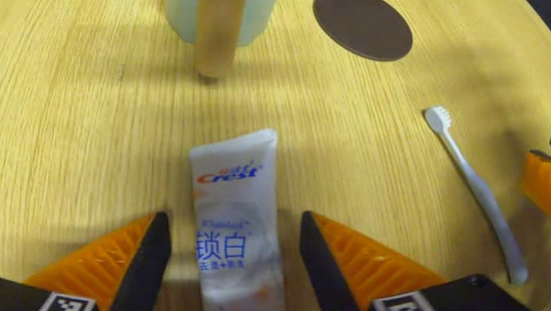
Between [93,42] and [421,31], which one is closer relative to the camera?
[93,42]

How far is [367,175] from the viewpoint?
7.56 inches

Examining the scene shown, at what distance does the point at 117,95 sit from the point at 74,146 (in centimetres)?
4.5

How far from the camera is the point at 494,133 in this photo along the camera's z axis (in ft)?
0.776

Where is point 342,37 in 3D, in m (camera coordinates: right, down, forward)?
(0.053, -0.100, 0.226)

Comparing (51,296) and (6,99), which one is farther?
(6,99)

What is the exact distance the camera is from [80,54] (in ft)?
0.575

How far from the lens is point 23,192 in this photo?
0.139 meters

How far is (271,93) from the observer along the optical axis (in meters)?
0.196

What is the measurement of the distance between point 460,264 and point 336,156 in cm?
13.1

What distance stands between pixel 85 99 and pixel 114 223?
0.087 meters

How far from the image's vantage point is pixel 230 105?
188mm

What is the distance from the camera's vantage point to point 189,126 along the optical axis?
0.581ft

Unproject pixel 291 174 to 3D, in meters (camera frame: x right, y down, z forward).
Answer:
(0.009, 0.012, 0.181)

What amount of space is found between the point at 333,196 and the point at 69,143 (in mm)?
154

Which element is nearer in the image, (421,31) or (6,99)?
(6,99)

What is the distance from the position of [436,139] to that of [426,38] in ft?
0.379

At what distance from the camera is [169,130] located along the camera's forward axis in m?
0.173

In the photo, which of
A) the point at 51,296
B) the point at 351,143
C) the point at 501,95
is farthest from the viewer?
the point at 501,95

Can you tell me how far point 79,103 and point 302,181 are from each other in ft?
0.466

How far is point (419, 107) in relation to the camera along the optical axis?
222 millimetres

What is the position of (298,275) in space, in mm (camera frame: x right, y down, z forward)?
(14, 73, 162)

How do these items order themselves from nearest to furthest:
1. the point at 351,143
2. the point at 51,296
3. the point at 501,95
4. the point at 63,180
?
the point at 51,296, the point at 63,180, the point at 351,143, the point at 501,95
